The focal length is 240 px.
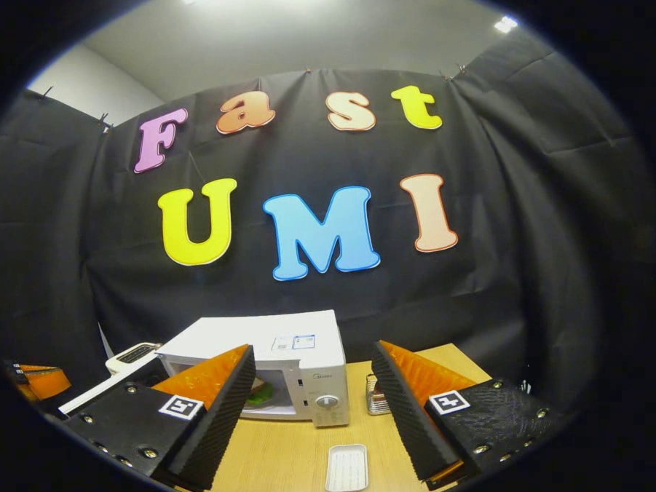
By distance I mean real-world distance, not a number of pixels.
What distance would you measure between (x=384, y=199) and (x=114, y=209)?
40.96 inches

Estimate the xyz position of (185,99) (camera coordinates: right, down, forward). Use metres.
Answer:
(-0.599, -0.737, 0.676)

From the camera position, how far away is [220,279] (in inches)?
26.40

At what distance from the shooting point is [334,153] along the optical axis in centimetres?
73.5

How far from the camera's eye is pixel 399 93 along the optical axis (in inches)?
30.30

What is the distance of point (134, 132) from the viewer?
2.113ft

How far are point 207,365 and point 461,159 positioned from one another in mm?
1000

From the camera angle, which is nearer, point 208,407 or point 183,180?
point 208,407

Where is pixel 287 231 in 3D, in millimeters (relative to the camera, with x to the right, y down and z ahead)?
(-122, -50, 708)

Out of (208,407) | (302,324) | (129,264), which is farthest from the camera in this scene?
(129,264)

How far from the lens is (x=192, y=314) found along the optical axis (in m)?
0.654

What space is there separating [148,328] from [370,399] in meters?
0.800

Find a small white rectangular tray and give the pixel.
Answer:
(347, 468)

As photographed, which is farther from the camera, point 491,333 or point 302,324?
point 491,333

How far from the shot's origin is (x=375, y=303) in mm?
734

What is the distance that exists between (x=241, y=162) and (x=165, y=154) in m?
0.342

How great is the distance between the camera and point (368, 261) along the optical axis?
74.0 centimetres

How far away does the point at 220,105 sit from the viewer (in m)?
0.686
